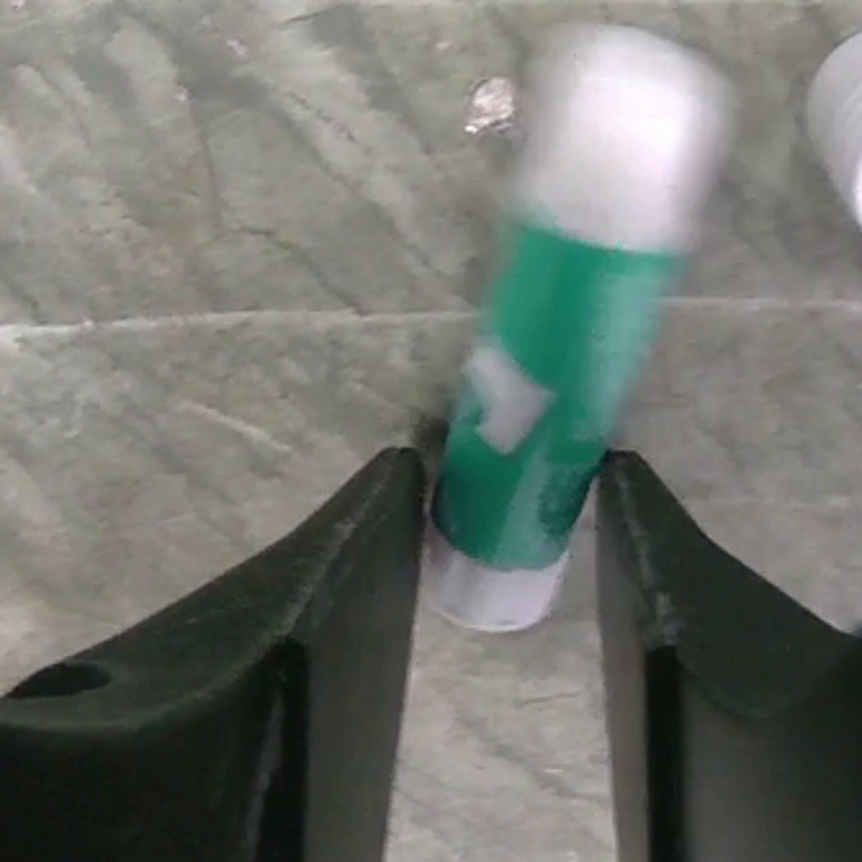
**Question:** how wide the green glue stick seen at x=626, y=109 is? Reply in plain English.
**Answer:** The true width of the green glue stick seen at x=626, y=109 is 2.0 cm.

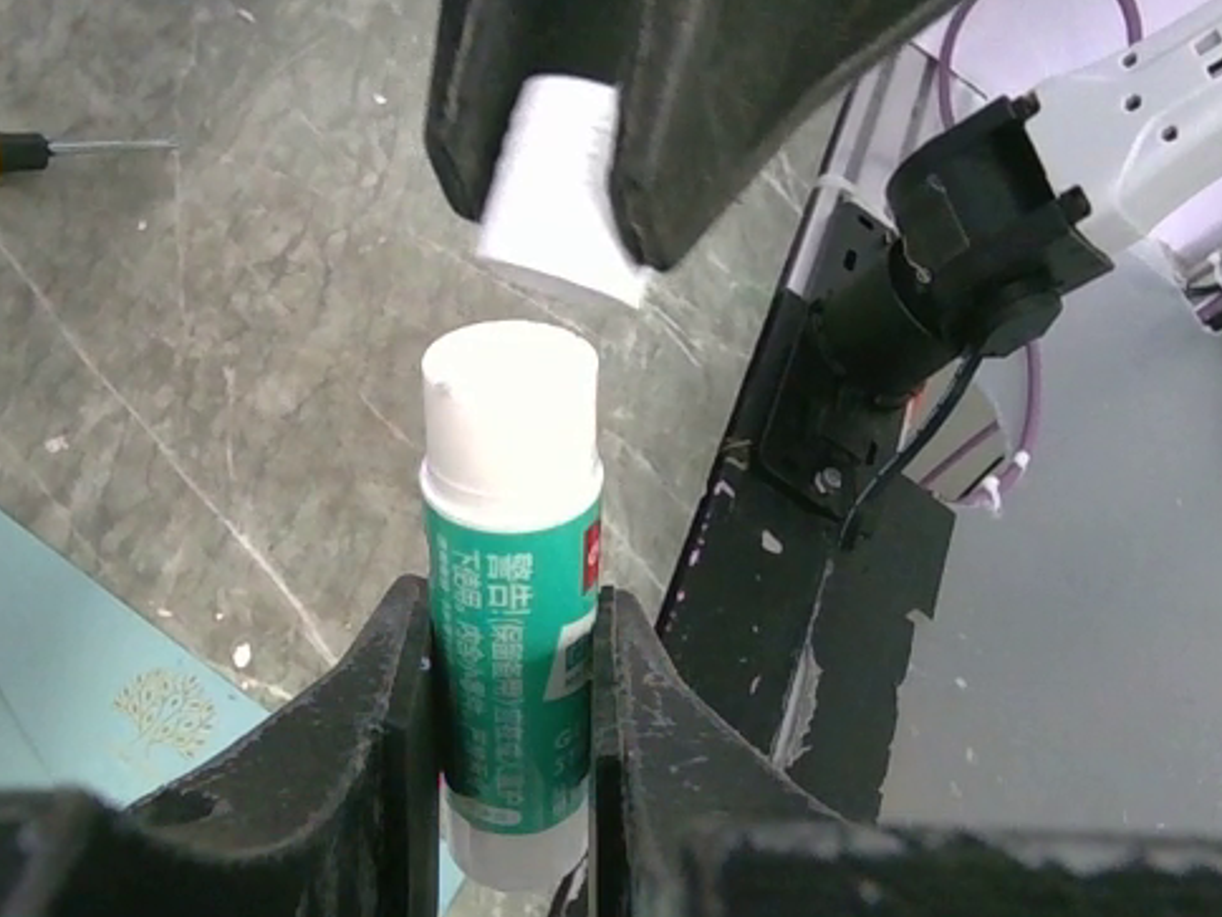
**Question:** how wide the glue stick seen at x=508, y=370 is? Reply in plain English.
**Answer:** The true width of the glue stick seen at x=508, y=370 is 1.8 cm.

